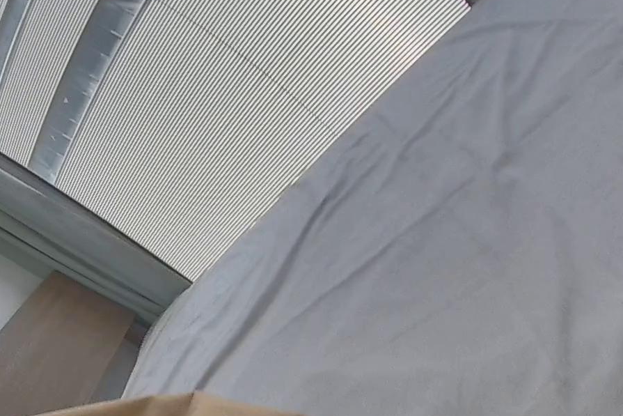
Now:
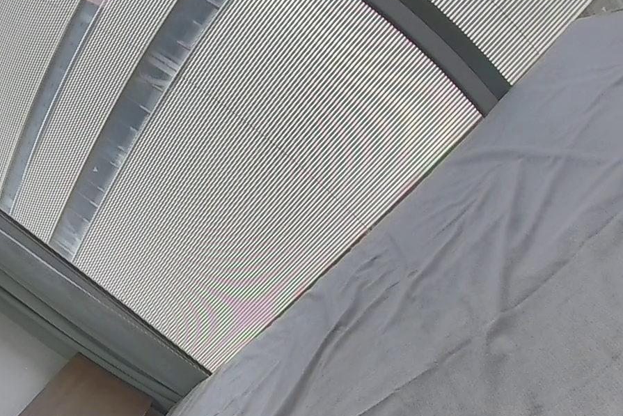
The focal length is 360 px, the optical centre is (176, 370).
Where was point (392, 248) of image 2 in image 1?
[381, 125]
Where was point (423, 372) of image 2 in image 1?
[424, 217]
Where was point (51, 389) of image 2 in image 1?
[28, 308]
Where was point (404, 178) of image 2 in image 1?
[391, 68]
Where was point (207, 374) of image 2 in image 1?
[190, 283]
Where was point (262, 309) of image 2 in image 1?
[245, 210]
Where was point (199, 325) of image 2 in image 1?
[180, 232]
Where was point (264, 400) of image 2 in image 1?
[250, 287]
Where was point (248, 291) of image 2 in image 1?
[230, 192]
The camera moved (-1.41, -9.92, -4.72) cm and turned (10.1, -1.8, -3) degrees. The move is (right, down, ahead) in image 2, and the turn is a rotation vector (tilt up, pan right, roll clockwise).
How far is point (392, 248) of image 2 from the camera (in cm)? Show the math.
Same point in image 1: (381, 125)
Lens distortion: too large to triangulate
Depth by eye ≈ 69.7 cm
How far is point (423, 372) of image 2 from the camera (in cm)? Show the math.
Same point in image 1: (424, 217)
Lens distortion: too large to triangulate
Depth by eye ≈ 40.3 cm
